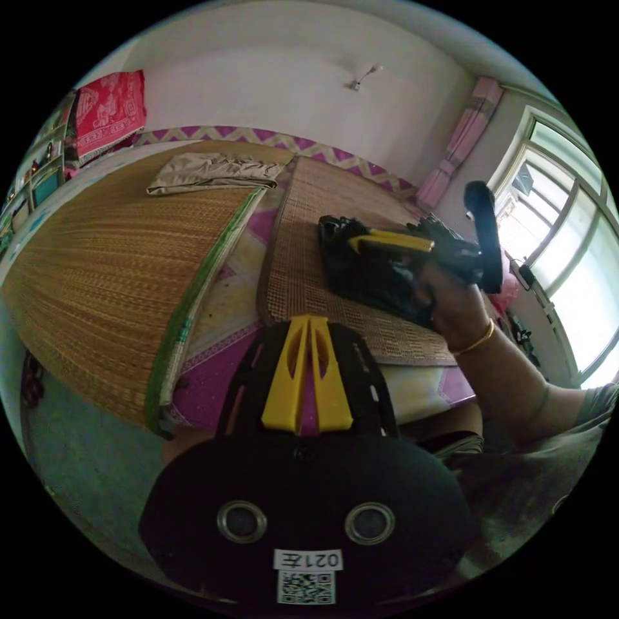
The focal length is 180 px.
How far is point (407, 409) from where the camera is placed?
271 millimetres

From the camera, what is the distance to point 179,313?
0.718ft

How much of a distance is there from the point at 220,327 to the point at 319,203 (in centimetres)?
63.4

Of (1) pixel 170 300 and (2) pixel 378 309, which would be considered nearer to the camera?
(1) pixel 170 300

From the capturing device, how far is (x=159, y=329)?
195mm

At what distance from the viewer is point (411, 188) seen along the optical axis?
1.87 meters

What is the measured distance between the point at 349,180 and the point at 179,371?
5.642 ft

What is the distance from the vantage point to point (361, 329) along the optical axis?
330 mm

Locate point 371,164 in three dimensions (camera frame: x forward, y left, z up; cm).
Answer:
(168.3, -69.8, 182.1)

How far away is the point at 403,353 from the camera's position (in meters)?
0.33

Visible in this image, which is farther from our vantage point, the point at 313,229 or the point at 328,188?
the point at 328,188

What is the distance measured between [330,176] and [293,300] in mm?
1334

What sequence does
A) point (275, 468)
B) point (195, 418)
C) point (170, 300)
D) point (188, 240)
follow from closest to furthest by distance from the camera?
point (275, 468), point (195, 418), point (170, 300), point (188, 240)

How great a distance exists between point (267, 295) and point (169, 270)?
0.18m

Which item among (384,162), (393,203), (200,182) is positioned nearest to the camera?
(200,182)

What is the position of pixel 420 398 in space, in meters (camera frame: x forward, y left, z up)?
(0.292, -0.204, -0.157)

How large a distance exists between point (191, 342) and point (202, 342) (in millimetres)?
16

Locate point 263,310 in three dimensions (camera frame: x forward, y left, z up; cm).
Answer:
(28.1, 7.8, 0.8)

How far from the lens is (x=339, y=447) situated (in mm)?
49

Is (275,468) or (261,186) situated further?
(261,186)

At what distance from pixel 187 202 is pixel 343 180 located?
1216 mm

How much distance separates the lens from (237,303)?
0.953ft

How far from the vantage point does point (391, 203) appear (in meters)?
1.26
